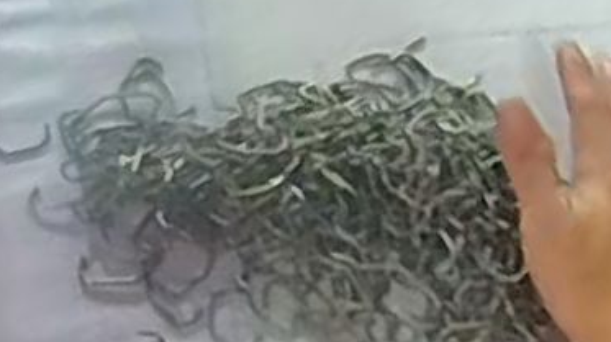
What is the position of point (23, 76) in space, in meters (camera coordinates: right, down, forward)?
(-0.131, -0.044, 0.549)

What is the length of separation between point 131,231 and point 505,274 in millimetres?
158

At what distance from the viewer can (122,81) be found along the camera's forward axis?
1.803ft

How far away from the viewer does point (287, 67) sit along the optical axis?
0.56 metres

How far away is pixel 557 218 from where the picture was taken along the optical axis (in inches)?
18.70

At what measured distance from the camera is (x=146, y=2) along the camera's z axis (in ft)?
1.90

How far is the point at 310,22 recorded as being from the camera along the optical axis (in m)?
0.58

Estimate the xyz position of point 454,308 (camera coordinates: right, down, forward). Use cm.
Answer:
(6.1, 5.7, 49.8)

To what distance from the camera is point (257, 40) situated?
57.1 cm

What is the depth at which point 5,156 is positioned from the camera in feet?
1.72

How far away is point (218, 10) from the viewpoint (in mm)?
578

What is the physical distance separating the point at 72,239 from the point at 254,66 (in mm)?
124

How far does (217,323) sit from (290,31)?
0.16 meters

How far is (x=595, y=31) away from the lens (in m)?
0.61

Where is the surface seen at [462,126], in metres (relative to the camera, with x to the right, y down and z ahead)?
(0.070, -0.020, 0.542)

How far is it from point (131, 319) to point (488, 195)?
0.528 ft

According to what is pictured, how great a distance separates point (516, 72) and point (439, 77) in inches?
1.40
